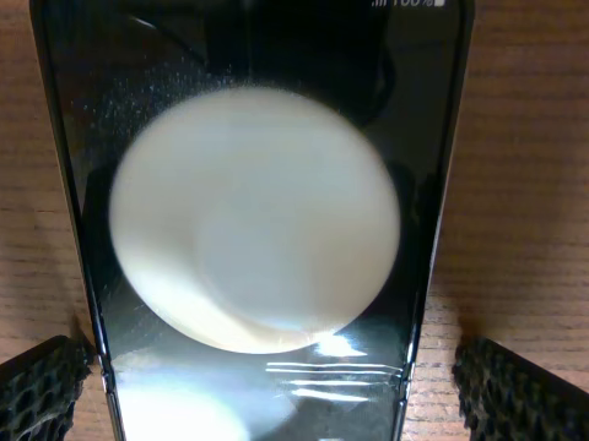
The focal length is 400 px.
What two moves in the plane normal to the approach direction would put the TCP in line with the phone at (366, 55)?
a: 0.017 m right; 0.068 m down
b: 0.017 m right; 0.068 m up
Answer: b: 0.017 m right; 0.068 m up
